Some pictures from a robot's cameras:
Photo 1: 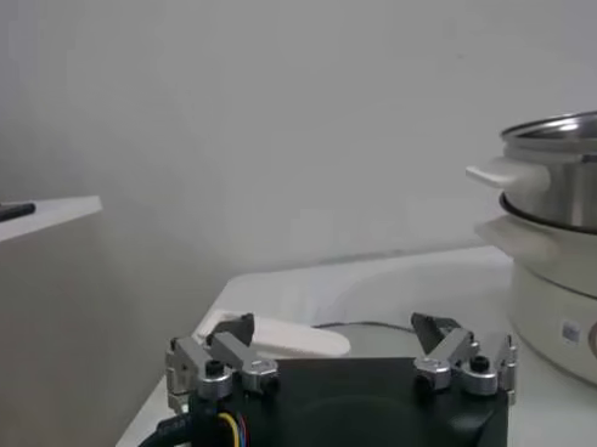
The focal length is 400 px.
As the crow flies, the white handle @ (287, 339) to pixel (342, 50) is 0.507 m.
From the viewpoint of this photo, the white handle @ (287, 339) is 0.361 m away.
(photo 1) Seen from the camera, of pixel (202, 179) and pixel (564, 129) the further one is pixel (202, 179).
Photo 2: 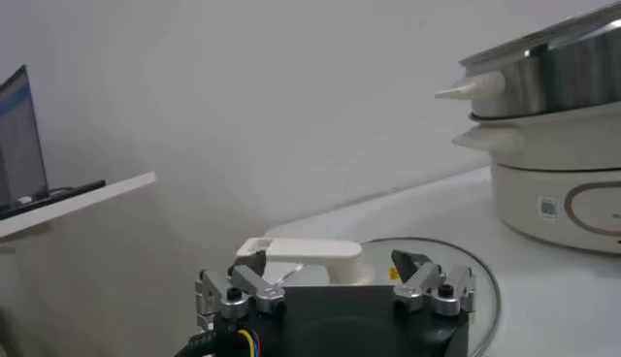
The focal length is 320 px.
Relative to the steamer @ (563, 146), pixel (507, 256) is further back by 0.067 m.
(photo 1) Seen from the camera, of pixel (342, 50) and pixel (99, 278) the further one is pixel (99, 278).
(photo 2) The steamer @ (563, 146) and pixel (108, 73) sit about 0.880 m from each other.
